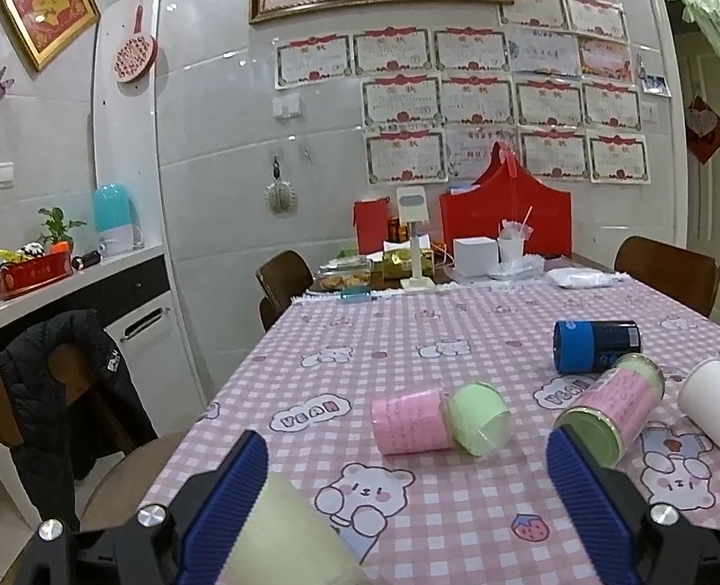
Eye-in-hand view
From the camera's viewpoint, the farther of the pale yellow cup seen at x=300, y=566 and the spot at x=699, y=94 is the spot at x=699, y=94.
From where the picture was taken, the spot at x=562, y=431 is about 4 in away.
A straight line from the spot at x=567, y=130 to the pale yellow cup seen at x=300, y=566 would be 60 in long.
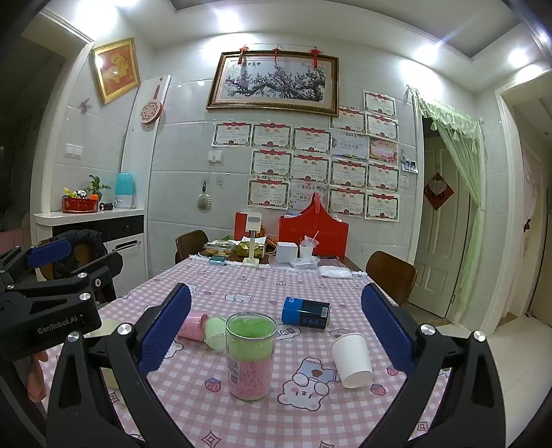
From the camera's viewpoint, the farther of the blue can seen at x=306, y=312 and the red bag seen at x=314, y=231 is the red bag.
From where the picture was taken, the pink checked tablecloth seen at x=262, y=286 is about 28 in away.
A straight line from the spot at x=153, y=78 to the red bag seen at x=314, y=231 would be 75 in long.
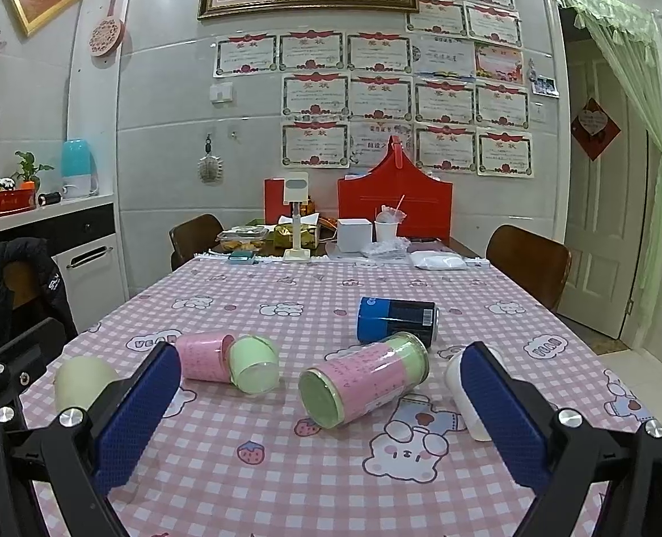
From the camera's viewpoint, the farther of the pink-and-green tumbler seen at x=362, y=379 and the blue can seen at x=396, y=318 is the blue can.
From where the picture was taken, the spot at x=89, y=270 is about 51 in away.
A straight line from the pink-and-green tumbler seen at x=362, y=379 to the blue can seen at x=396, y=318 would be 6 in long.
